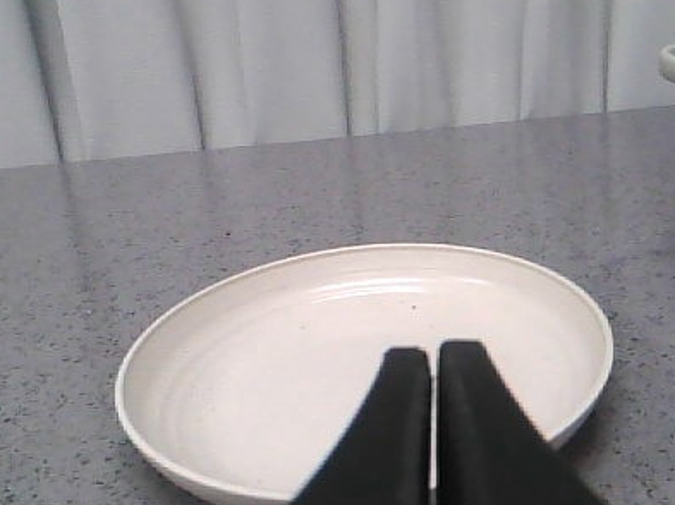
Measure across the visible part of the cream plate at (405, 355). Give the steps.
Actual size ≈ 19.1 cm
Edge pixels: (123, 427), (597, 307)
Size in the image = √((597 - 123)² + (427 - 307)²) = 489 px
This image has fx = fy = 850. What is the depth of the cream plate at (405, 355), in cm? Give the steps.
Depth = focal length · actual size / size in the image = 850 · 19.1 / 489 = 33.2 cm
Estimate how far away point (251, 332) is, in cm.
39.3
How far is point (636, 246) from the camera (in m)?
0.490
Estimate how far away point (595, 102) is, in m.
0.796
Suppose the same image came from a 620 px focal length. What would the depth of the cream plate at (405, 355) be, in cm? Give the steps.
Depth = focal length · actual size / size in the image = 620 · 19.1 / 489 = 24.2 cm
